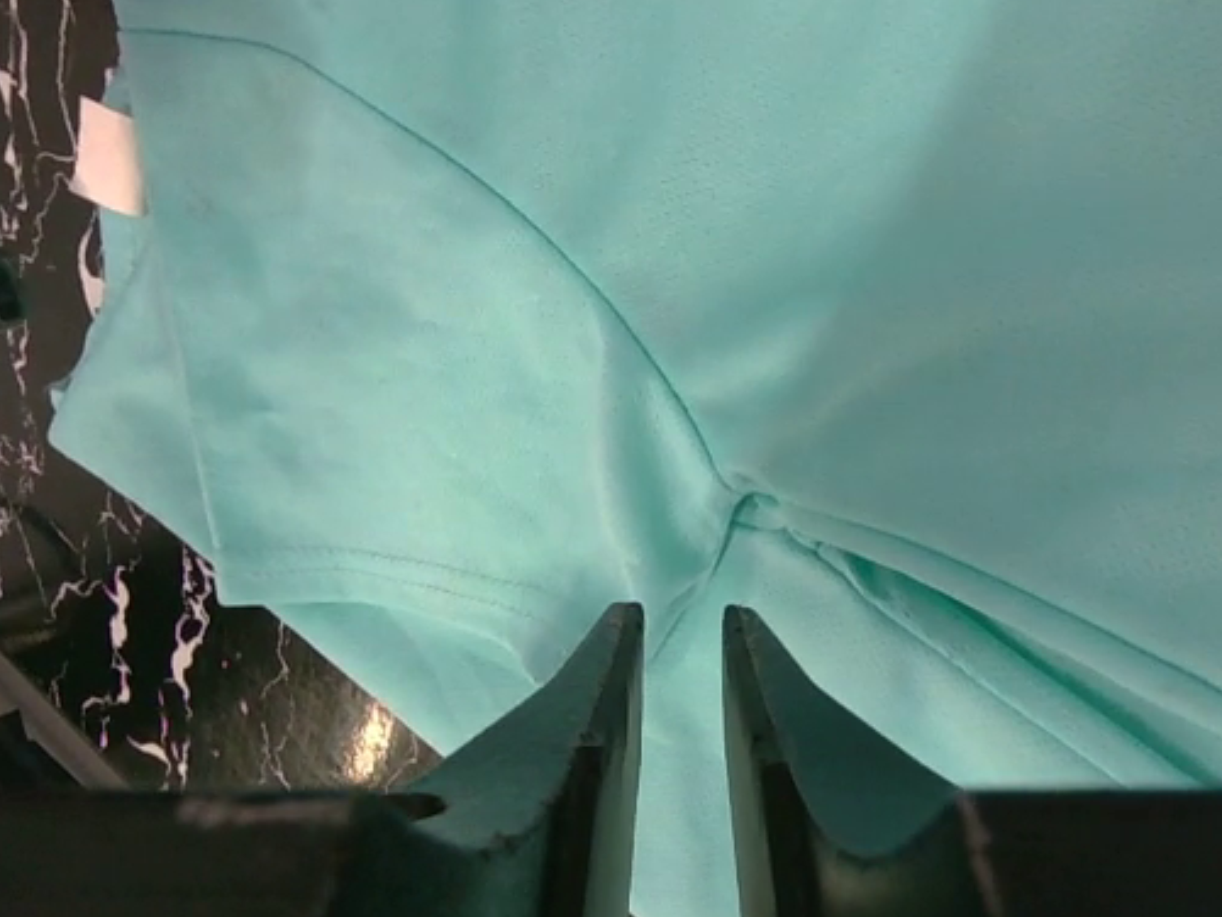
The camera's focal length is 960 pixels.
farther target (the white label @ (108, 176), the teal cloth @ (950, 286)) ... the white label
